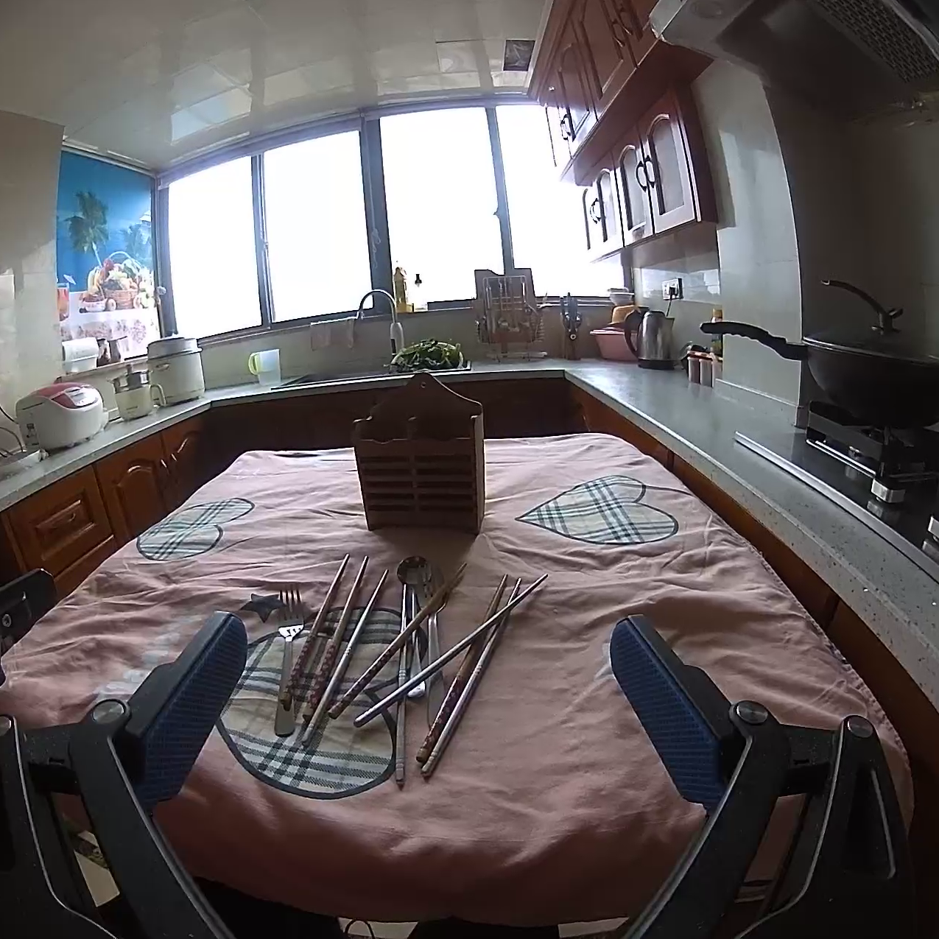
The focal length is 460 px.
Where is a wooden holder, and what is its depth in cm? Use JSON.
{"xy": [417, 448], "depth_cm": 51.9}
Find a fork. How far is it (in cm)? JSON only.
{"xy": [287, 714], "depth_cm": 28.6}
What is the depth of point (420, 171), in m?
2.00
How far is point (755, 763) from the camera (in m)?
0.05
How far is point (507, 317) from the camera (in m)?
1.87
